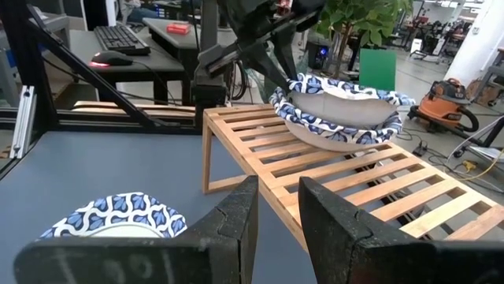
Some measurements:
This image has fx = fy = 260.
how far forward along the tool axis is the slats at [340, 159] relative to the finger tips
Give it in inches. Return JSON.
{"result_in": 8.9}
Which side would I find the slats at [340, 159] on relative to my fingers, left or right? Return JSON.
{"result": "right"}
